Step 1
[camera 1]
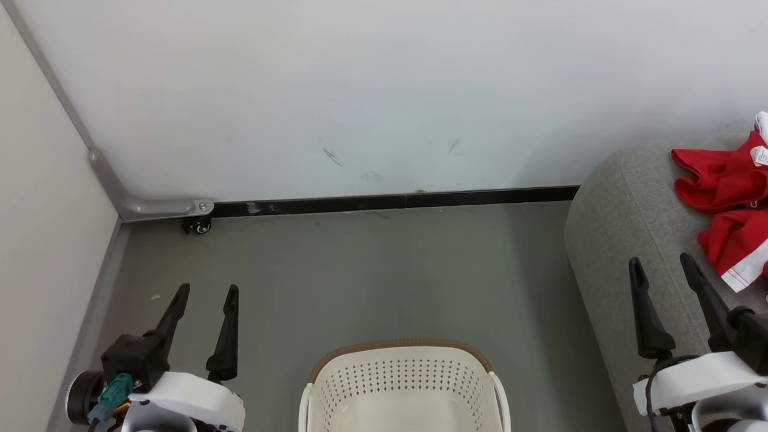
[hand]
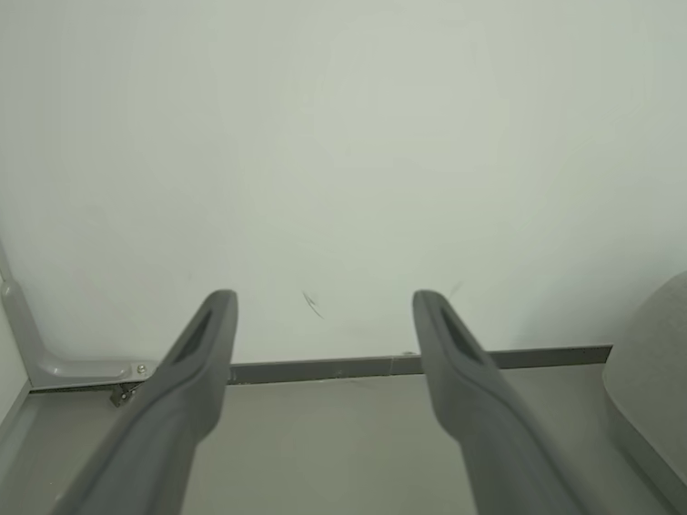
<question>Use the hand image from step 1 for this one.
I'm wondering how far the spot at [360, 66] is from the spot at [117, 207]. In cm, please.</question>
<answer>Roughly 44.2 cm</answer>
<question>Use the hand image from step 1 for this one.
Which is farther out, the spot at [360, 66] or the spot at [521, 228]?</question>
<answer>The spot at [521, 228]</answer>
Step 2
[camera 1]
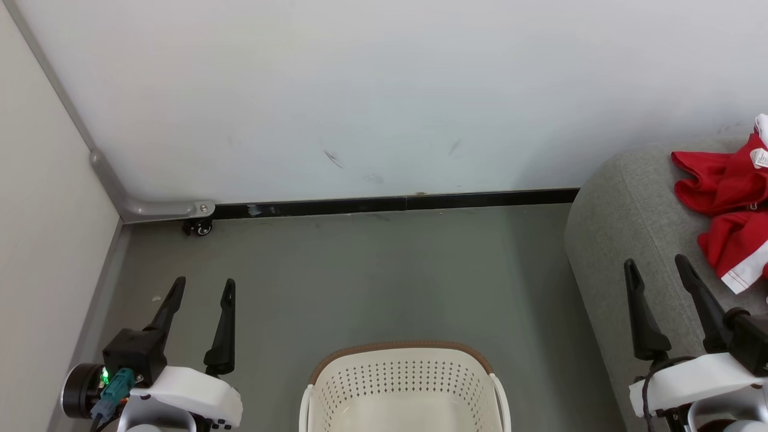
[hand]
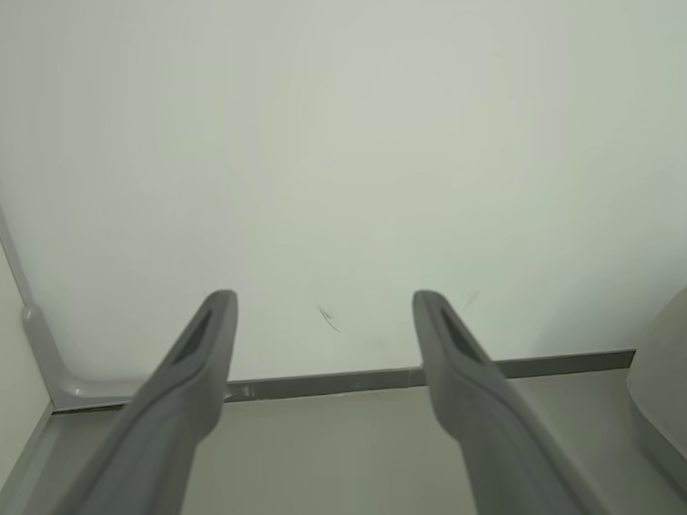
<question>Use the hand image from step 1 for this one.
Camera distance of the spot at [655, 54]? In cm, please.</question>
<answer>Roughly 68.3 cm</answer>
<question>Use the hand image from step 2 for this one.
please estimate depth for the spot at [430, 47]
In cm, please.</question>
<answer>Roughly 65.2 cm</answer>
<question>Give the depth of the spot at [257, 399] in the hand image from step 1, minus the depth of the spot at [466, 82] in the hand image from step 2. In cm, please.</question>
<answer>16.9 cm</answer>
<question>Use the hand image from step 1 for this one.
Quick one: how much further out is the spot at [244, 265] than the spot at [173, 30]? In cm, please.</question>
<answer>Roughly 16.0 cm</answer>
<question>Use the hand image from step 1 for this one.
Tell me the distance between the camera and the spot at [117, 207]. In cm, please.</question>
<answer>Roughly 71.1 cm</answer>
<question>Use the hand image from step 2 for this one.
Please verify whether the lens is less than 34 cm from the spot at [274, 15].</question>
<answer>No</answer>
